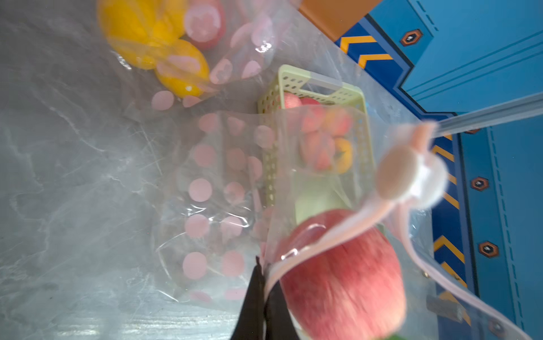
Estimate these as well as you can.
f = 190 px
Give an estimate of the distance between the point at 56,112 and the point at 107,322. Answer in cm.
21.9 centimeters
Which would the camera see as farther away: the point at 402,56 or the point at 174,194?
the point at 402,56
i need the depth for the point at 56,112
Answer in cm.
20.5 centimeters
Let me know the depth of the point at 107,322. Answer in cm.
20.4 centimeters
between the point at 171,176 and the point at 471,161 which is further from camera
the point at 471,161
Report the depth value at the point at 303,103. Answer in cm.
33.2 centimeters
